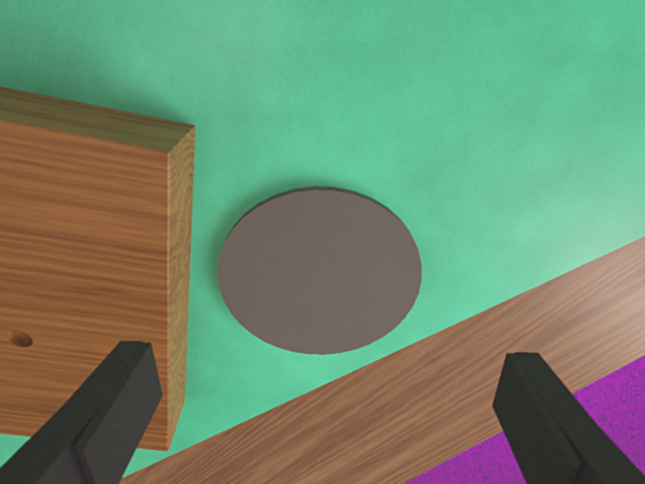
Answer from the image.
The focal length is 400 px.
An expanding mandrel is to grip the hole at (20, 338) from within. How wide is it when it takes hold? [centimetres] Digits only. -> 1
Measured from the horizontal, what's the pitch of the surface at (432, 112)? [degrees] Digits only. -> 0
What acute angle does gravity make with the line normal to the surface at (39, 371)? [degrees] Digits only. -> 0
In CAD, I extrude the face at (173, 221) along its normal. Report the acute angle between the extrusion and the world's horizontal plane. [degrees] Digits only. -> 1
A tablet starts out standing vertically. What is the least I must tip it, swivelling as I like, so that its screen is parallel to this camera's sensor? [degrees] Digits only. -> 58
